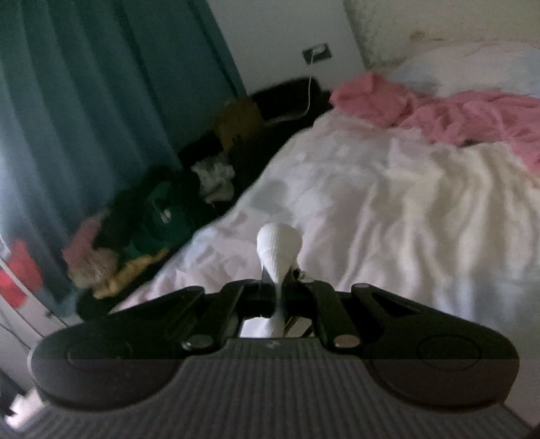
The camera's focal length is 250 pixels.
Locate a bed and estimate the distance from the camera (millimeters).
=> column 387, row 202, 338mm
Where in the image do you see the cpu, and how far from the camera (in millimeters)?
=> not visible
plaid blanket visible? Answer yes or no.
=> no
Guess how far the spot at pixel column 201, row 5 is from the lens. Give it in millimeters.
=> 1285
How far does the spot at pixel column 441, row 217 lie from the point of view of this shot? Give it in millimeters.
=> 277
